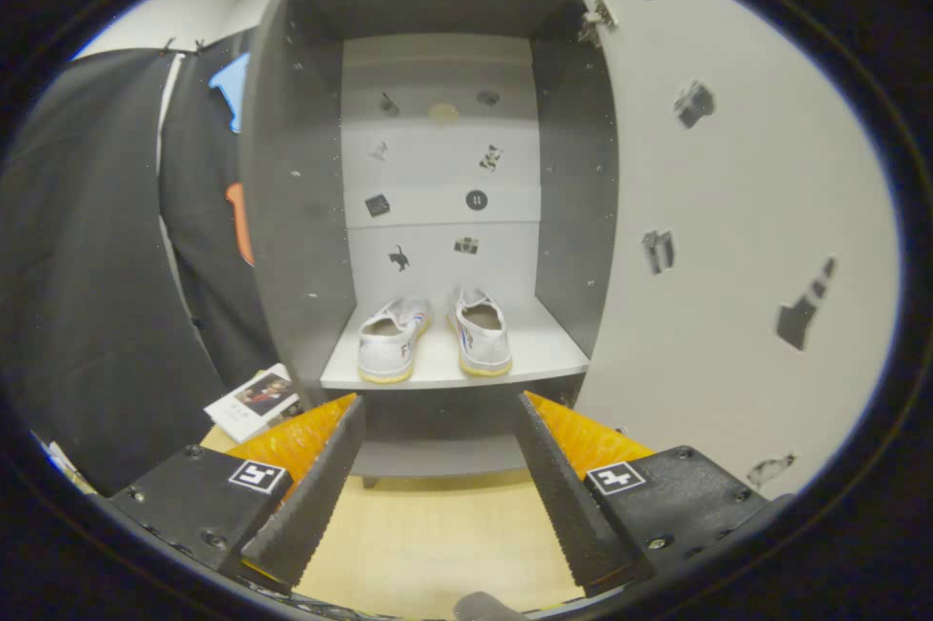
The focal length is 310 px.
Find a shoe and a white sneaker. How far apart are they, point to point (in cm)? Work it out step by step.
Shoe: at (485, 358), depth ≈ 33.9 cm
White sneaker: at (382, 358), depth ≈ 33.7 cm
Offset in the image plane ≈ 11.7 cm
Depth offset = 33.9 - 33.7 = 0.2 cm
Distance = √(offset in the image plane² + depth offset²) = √(11.7² + 0.2²) = 11.7 cm
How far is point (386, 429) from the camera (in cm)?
49.3
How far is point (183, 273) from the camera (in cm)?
73.3
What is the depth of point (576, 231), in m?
0.40
